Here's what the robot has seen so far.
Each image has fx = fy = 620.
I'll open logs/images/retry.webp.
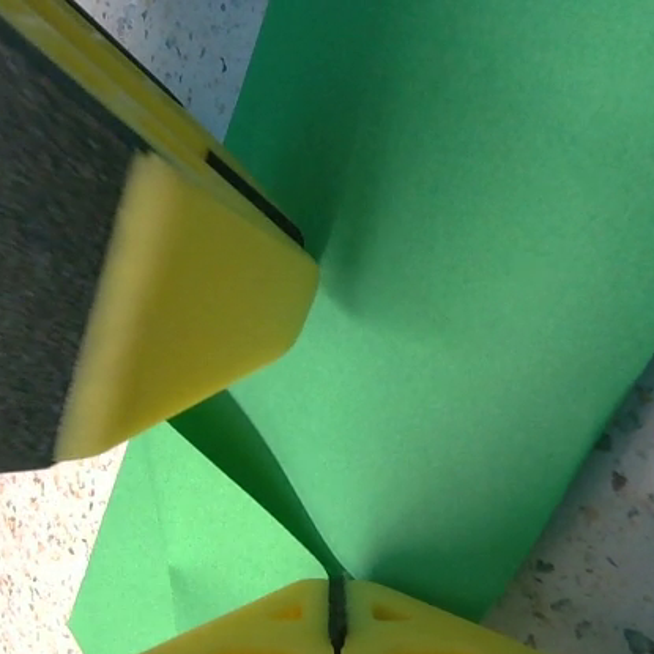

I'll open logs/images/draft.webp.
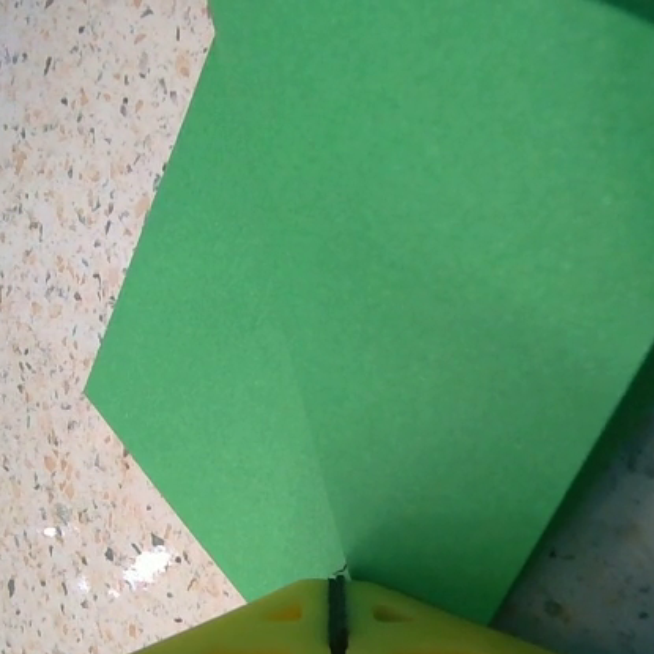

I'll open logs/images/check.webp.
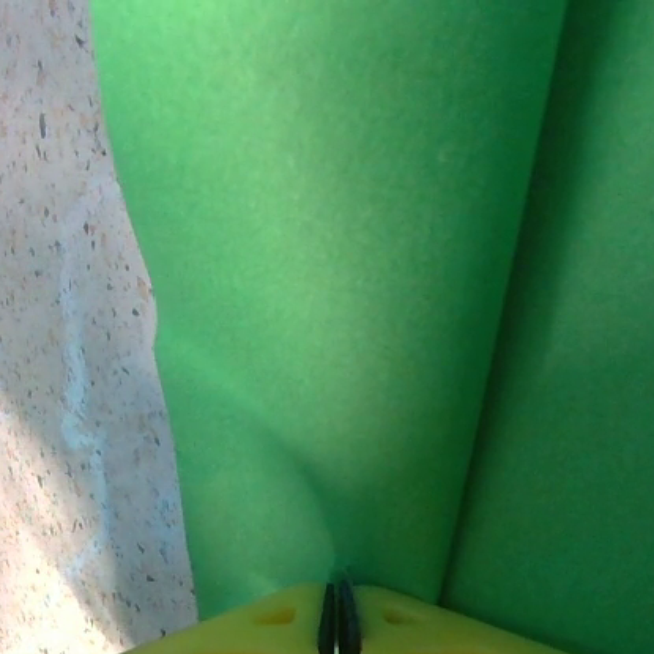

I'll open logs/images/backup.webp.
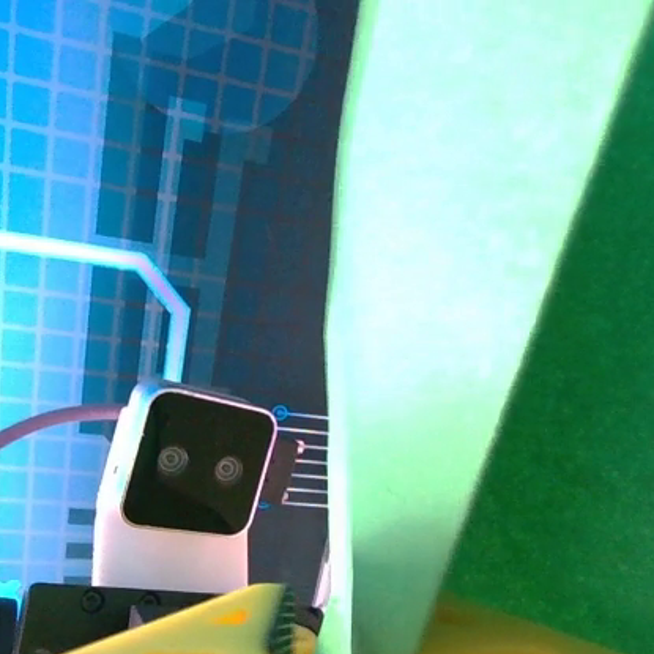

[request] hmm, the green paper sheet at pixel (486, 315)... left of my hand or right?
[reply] right
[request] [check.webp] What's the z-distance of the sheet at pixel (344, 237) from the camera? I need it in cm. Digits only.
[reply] 8
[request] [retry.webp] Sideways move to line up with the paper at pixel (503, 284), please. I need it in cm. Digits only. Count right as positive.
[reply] 2
